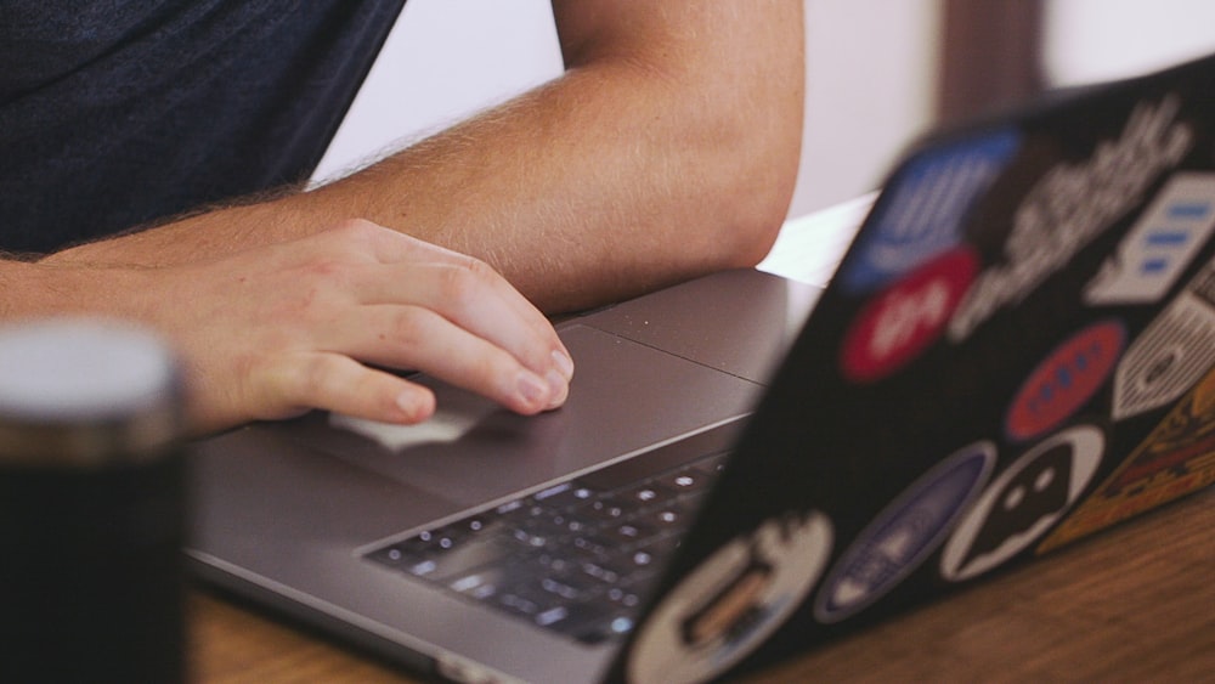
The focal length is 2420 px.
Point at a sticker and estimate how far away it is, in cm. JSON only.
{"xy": [1075, 210], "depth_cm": 59.6}
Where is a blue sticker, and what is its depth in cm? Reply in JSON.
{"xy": [904, 533], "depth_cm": 64.5}
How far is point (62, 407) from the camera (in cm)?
50.8
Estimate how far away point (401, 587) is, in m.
0.687
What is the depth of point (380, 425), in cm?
79.7
